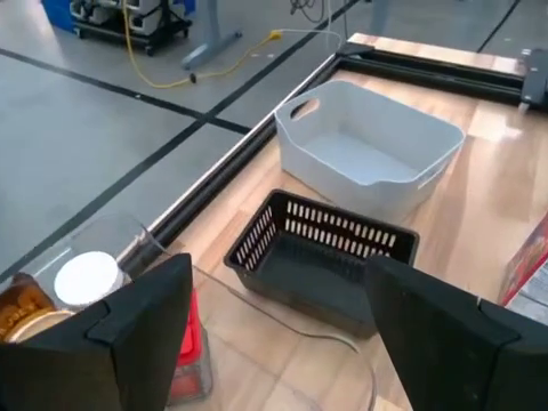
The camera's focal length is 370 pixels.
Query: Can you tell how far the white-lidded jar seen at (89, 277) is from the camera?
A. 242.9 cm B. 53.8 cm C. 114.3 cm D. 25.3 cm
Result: D. 25.3 cm
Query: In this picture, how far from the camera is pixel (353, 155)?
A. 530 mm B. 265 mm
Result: A. 530 mm
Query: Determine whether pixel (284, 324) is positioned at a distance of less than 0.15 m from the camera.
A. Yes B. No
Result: B. No
